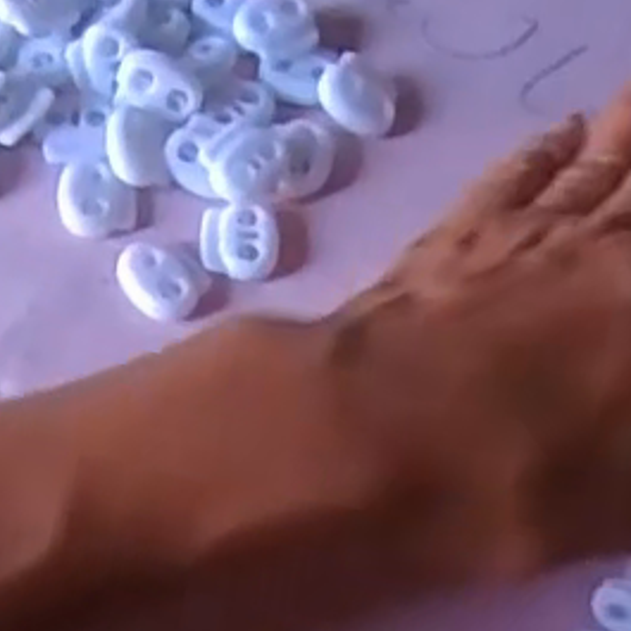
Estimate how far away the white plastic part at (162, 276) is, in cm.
35.2
